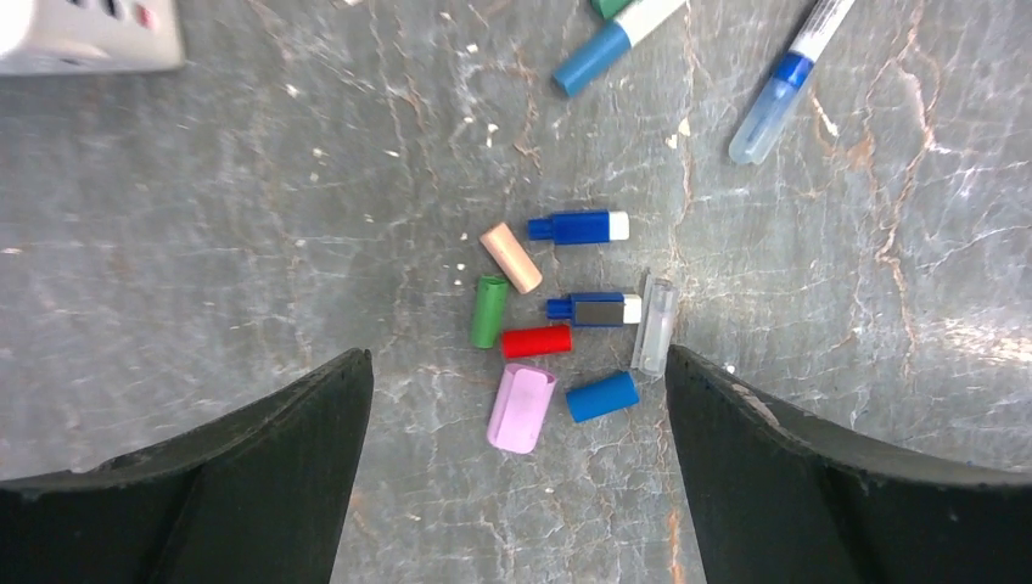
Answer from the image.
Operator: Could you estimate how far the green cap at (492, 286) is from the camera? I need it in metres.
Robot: 0.225 m
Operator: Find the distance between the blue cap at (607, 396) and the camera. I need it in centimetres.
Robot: 23.5 cm
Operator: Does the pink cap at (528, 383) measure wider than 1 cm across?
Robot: yes
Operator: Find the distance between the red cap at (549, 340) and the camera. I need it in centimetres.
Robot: 23.3 cm
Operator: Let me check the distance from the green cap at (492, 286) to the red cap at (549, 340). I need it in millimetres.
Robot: 35 mm
